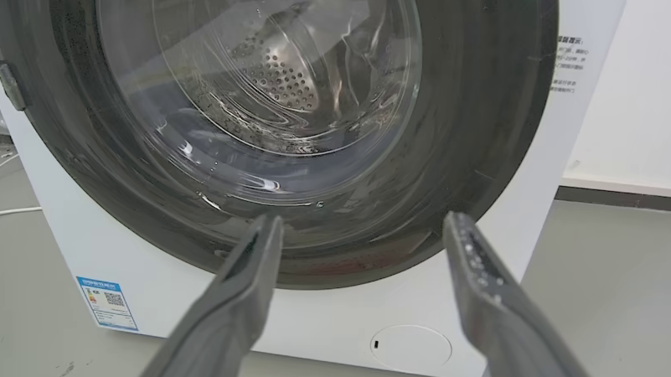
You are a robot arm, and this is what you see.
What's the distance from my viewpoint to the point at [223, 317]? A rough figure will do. I'd estimate 8 cm.
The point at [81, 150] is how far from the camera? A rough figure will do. About 45 cm from the camera.
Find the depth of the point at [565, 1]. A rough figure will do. The depth is 32 cm.
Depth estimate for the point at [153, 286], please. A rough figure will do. 60 cm.
